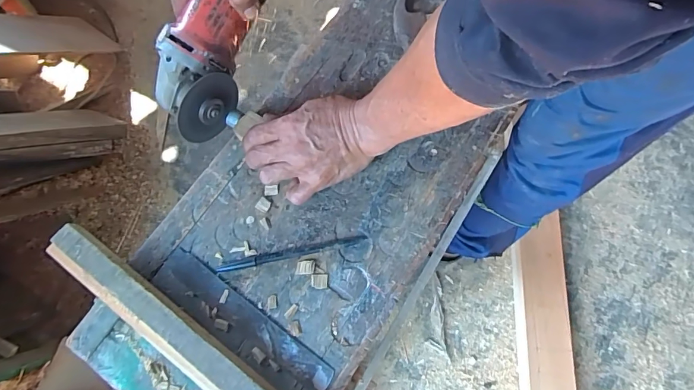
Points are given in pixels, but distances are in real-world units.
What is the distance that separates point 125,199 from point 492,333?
878 millimetres

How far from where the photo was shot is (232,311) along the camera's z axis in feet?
1.354

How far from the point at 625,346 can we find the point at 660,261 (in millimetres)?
201

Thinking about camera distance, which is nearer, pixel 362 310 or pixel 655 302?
pixel 362 310

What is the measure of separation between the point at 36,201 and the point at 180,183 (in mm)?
277

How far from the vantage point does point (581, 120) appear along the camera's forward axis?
1.312ft

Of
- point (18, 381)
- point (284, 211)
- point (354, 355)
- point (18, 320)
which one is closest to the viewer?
point (354, 355)

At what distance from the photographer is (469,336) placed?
0.837 meters

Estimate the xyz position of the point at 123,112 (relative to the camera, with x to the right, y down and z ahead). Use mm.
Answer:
(-568, -209, 1036)

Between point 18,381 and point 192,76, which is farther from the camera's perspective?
point 18,381

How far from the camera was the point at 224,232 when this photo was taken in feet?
1.451

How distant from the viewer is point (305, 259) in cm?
42.5

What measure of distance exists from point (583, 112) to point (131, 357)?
0.507 meters

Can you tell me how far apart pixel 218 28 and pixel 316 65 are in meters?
0.132

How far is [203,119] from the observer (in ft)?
1.371

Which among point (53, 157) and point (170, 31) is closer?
point (170, 31)

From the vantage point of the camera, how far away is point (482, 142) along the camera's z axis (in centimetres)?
45.6

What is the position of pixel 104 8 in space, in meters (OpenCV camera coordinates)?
(-0.682, -0.524, 1.147)

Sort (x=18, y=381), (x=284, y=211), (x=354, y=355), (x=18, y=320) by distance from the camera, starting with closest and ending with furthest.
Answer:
(x=354, y=355), (x=284, y=211), (x=18, y=381), (x=18, y=320)

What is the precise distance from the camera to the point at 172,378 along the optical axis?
0.400 meters

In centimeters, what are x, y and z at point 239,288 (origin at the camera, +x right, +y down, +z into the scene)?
(-11.2, 9.7, 42.2)

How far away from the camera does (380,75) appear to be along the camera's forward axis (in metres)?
0.496

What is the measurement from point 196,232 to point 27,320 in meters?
0.632
